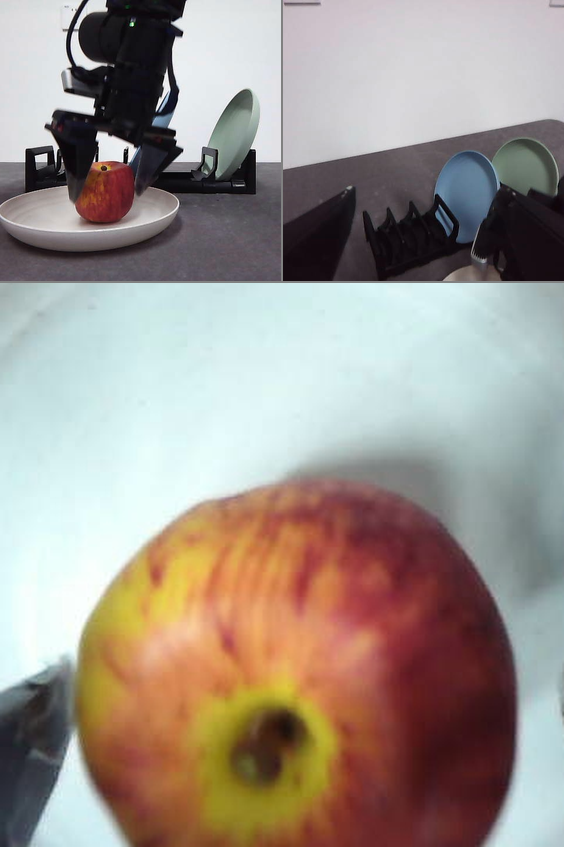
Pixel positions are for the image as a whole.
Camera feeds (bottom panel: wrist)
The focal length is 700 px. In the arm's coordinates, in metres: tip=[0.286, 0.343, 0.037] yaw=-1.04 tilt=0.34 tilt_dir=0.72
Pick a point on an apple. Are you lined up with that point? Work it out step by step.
Apple: pixel (296, 766)
Spot straight below the gripper: (324, 680)
Error right in the picture ≈ -0.002 m
Error up in the picture ≈ -0.003 m
Picture right, in the arm's axes = (cos(yaw), sin(yaw)) = (cos(-1.04), sin(-1.04)) = (0.506, -0.862)
Picture up, in the arm's axes = (-sin(yaw), cos(yaw)) = (0.862, 0.506)
Move = error right × picture right + error up × picture up = -0.002 × (0.506, -0.862) + (-0.003) × (0.862, 0.506) = (-0.004, 0.000) m
Goal = tip + move = (0.286, 0.343) + (-0.004, 0.000) = (0.282, 0.343) m
Distance to move = √((-0.004)² + 0.000²) = 0.004 m
Lined up (within 0.02 m)? 0.004 < 0.02, so yes
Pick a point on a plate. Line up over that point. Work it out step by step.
Plate: pixel (47, 406)
Spot straight below the gripper: (324, 680)
Error right in the picture ≈ -0.064 m
Error up in the picture ≈ 0.054 m
Picture right, in the arm's axes = (cos(yaw), sin(yaw)) = (cos(-1.04), sin(-1.04)) = (0.506, -0.862)
Picture up, in the arm's axes = (-sin(yaw), cos(yaw)) = (0.862, 0.506)
Move = error right × picture right + error up × picture up = -0.064 × (0.506, -0.862) + 0.054 × (0.862, 0.506) = (0.014, 0.082) m
Goal = tip + move = (0.286, 0.343) + (0.014, 0.082) = (0.300, 0.425) m
Distance to move = √(0.014² + 0.082²) = 0.083 m
Already lined up (within 0.02 m)? 0.083 ≥ 0.02, so no
